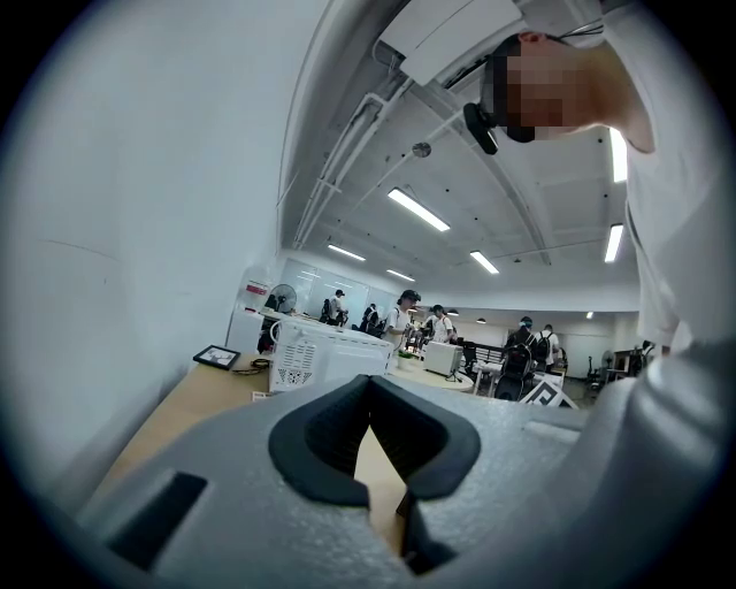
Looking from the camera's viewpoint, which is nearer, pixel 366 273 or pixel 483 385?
pixel 483 385

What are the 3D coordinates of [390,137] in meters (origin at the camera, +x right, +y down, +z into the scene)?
(0.319, -2.338, 2.127)

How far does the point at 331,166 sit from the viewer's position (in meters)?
1.89

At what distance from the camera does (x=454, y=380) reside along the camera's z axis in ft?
4.26

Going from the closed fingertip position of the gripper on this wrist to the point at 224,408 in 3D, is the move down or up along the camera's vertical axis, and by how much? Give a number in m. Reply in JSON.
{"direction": "down", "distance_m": 0.269}

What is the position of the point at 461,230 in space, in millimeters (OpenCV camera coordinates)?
(2300, -1506, 3914)

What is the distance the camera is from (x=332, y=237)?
5518 millimetres

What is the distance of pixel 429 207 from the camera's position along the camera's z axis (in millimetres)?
3540

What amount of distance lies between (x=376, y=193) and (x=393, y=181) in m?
0.59

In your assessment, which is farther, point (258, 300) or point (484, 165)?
point (484, 165)

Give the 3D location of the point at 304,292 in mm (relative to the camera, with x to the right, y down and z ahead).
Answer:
(-2020, 56, 5190)

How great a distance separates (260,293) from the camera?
5.161 feet

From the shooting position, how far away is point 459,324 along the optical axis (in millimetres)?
5502

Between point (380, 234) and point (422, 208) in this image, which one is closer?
point (422, 208)

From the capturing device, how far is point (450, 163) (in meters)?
2.29

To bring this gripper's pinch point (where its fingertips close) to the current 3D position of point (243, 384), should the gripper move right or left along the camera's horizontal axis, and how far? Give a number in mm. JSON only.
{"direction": "left", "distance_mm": 454}

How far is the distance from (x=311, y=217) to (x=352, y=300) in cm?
304.0

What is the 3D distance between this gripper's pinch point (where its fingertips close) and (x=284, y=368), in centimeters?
53.5

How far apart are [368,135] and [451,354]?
88.95 inches

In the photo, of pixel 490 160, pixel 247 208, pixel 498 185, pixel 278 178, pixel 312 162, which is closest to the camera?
pixel 247 208

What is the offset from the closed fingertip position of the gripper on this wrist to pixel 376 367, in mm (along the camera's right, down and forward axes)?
(21, 257, 557)

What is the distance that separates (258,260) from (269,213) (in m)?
0.68

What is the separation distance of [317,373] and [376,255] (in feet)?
18.57

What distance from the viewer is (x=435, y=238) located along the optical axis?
466.6cm

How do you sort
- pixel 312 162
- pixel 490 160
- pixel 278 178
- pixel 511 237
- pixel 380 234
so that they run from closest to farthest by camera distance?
pixel 278 178
pixel 490 160
pixel 312 162
pixel 511 237
pixel 380 234

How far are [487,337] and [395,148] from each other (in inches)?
227.73

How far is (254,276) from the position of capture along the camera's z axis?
154.9 centimetres
